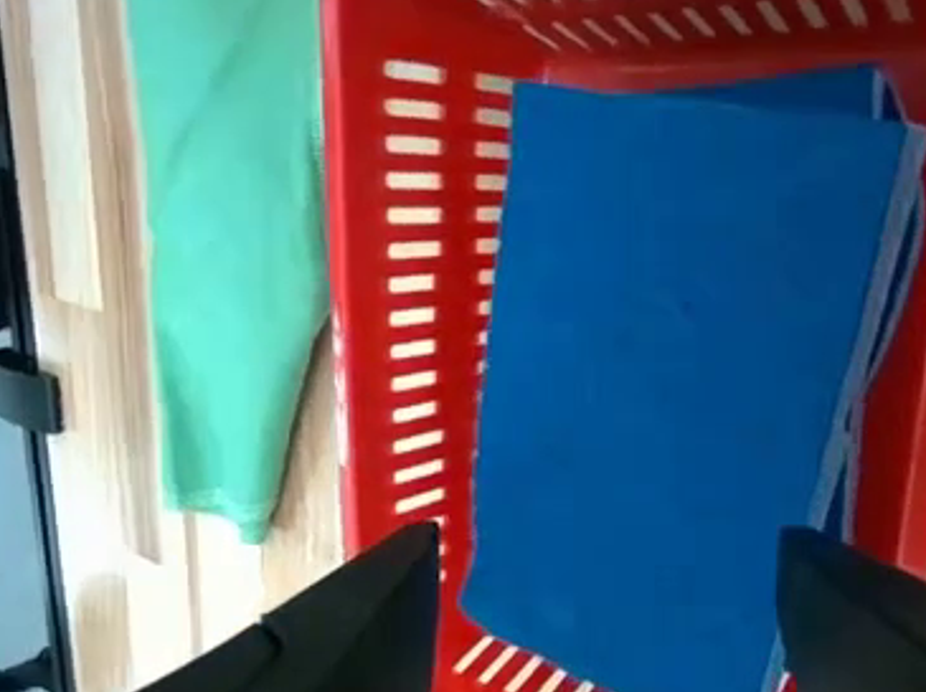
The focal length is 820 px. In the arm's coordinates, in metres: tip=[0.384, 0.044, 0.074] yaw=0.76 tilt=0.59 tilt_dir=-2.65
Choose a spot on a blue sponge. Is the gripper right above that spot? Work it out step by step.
Blue sponge: at (686, 376)
Where the gripper would land: (702, 491)
Offset right in the picture ≈ -0.003 m
Offset up in the picture ≈ 0.020 m
Picture right, in the arm's axes = (cos(yaw), sin(yaw)) = (cos(0.76), sin(0.76)) = (0.725, 0.689)
Picture up, in the arm's axes = (-sin(yaw), cos(yaw)) = (-0.689, 0.725)
Move = offset right × picture right + offset up × picture up = -0.003 × (0.725, 0.689) + 0.020 × (-0.689, 0.725) = (-0.016, 0.012) m
New position = tip + move = (0.384, 0.044) + (-0.016, 0.012) = (0.368, 0.056) m
Distance to move = √((-0.016)² + 0.012²) = 0.02000 m
Lined up (within 0.02 m)? 0.02000 ≥ 0.02, so no
